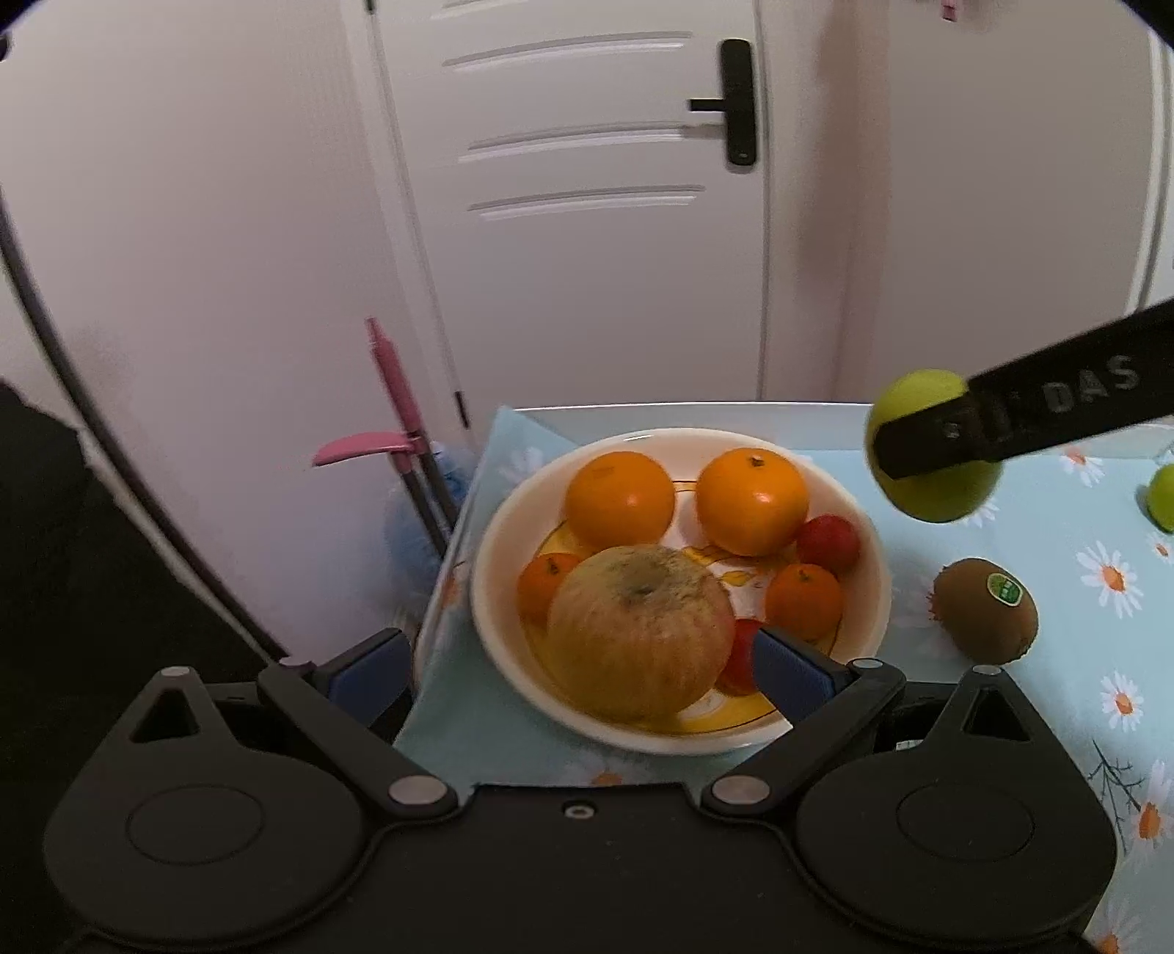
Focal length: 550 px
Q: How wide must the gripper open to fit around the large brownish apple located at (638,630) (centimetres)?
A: About 7 centimetres.
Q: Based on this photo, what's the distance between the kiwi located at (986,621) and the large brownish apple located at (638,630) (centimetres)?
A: About 18 centimetres.
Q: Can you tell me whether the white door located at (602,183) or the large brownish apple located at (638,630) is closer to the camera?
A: The large brownish apple.
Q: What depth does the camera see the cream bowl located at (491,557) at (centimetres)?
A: About 27 centimetres.
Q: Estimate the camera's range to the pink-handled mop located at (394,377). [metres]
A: About 0.46 metres.
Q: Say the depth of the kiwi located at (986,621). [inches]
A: About 8 inches.
